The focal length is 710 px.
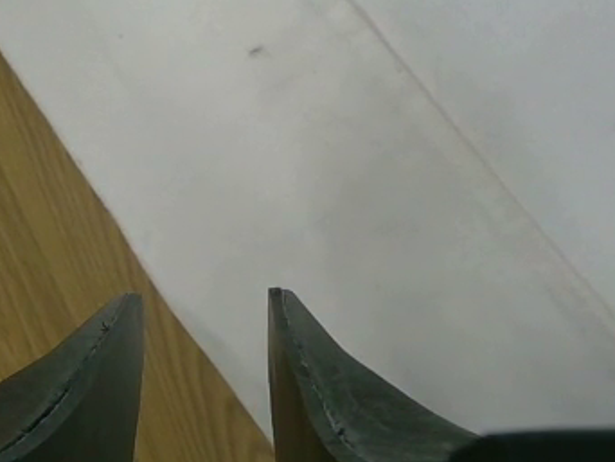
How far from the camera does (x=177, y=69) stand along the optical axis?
0.791 feet

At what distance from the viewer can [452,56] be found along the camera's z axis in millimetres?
216

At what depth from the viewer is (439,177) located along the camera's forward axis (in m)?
0.218

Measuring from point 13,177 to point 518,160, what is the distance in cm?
18.1

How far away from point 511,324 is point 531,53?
3.08 inches

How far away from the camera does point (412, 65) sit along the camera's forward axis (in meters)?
0.219

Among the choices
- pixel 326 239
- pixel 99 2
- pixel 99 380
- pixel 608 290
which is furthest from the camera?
pixel 99 2

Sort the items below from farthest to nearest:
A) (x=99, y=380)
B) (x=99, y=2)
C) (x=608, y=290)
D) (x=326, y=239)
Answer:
(x=99, y=2) → (x=326, y=239) → (x=608, y=290) → (x=99, y=380)

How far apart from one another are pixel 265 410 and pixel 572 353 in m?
0.095

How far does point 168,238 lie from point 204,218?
15 mm

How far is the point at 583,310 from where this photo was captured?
0.207m

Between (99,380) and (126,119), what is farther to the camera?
(126,119)

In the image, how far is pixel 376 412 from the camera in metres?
0.085

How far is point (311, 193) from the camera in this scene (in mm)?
229

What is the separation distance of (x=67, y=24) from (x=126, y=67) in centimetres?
3.1

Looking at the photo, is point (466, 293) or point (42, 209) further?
point (42, 209)

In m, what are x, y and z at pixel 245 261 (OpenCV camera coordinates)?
(-0.021, 0.010, 0.235)

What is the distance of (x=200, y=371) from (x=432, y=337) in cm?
7.9

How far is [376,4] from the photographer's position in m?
0.222

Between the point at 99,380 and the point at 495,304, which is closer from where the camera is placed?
the point at 99,380

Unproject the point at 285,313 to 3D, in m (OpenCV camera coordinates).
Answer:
(-0.004, 0.015, 0.127)

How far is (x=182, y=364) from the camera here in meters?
0.244

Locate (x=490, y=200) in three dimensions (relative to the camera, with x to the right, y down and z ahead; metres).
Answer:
(0.053, -0.009, 0.214)
